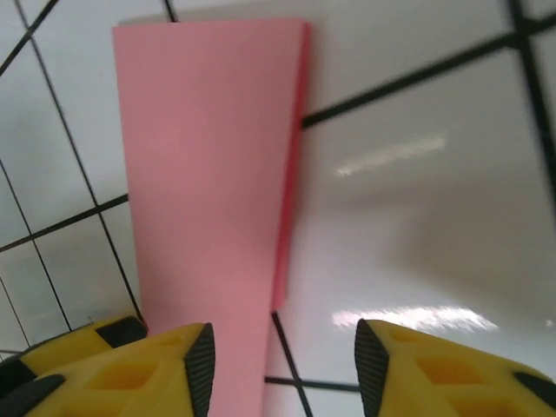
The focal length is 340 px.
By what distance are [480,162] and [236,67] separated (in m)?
0.08

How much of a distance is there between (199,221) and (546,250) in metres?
0.12

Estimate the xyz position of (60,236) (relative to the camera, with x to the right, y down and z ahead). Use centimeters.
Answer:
(-14.4, 1.6, 22.6)

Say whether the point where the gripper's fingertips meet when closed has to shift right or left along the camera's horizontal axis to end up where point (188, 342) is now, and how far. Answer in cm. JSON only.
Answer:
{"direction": "left", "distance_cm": 2.2}

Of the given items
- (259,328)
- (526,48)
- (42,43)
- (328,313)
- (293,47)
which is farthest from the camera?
(42,43)

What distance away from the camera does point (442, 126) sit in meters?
0.09

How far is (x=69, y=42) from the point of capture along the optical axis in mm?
167

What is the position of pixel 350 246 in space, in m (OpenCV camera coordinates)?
(0.025, 0.012, 0.116)

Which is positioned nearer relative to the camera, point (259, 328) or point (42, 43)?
point (259, 328)

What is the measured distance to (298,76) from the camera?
10.8 cm

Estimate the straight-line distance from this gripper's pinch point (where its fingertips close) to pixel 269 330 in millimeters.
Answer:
57

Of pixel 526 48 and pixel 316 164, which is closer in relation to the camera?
pixel 526 48

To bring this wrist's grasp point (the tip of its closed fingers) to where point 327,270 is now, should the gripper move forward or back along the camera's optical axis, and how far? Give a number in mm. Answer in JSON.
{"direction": "forward", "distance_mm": 30}

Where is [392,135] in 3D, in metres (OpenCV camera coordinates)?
(0.033, -0.022, 0.100)

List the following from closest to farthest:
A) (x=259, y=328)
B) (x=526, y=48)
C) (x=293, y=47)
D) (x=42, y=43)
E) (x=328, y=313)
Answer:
(x=526, y=48)
(x=293, y=47)
(x=328, y=313)
(x=259, y=328)
(x=42, y=43)

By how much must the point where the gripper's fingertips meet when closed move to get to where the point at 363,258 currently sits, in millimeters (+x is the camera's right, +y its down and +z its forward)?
(27, -19, 22)

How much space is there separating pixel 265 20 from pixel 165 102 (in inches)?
2.20

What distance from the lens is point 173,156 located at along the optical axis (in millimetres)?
149

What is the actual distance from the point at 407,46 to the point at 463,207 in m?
0.05

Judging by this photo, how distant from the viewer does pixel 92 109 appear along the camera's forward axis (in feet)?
0.56

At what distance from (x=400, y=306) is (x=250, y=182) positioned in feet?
0.22

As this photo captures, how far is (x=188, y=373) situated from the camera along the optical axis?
7.1 centimetres

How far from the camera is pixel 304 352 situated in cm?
14.0

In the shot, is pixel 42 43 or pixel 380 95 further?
pixel 42 43

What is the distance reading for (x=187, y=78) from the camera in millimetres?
133

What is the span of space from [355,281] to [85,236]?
0.558 feet

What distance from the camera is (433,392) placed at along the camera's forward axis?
58mm
